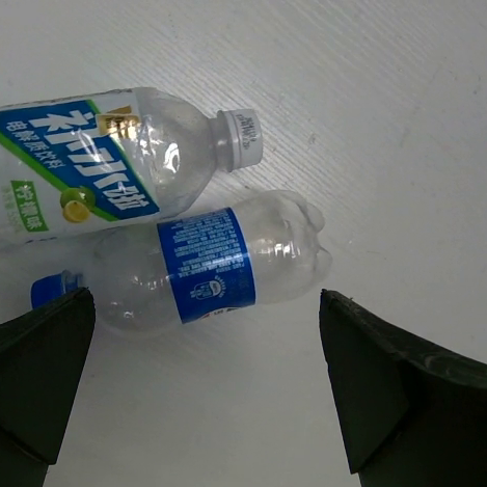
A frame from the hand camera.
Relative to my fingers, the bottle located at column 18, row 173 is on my left.
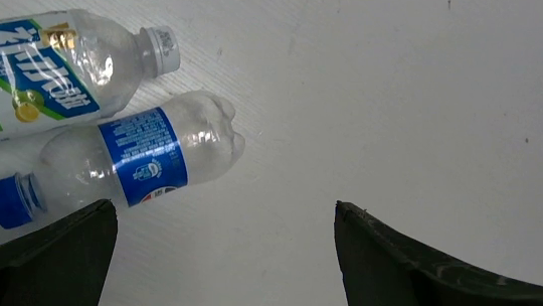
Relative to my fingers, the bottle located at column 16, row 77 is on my left.
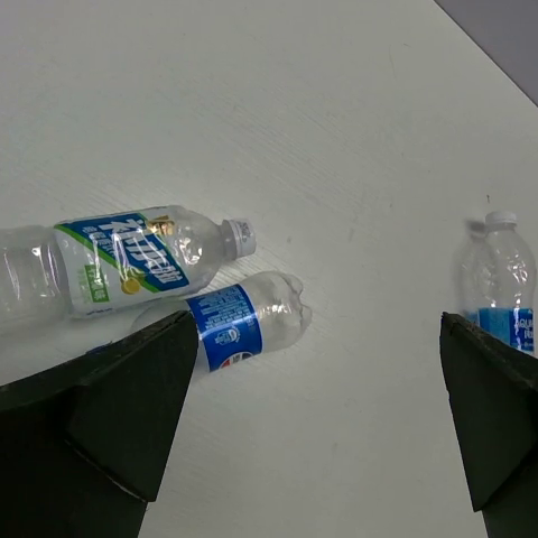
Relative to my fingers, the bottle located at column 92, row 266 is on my left.
